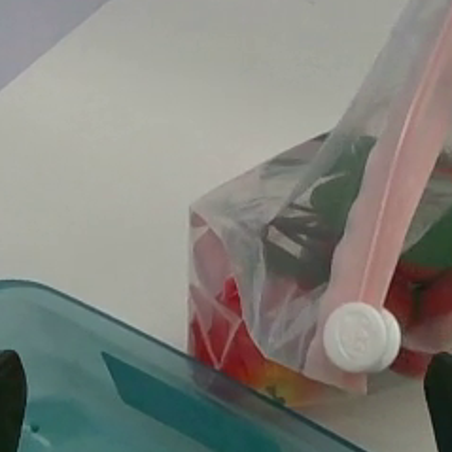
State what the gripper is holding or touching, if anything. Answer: The gripper doesn't appear to be holding anything.
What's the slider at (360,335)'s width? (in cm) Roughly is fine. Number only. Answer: 2
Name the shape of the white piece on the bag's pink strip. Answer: Round, like a disc
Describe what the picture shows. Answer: A clear zip bag with a pink seal, a white slider and red and green contents lies on a white surface near a translucent teal container, with dark gripper tips at the left and right edges.
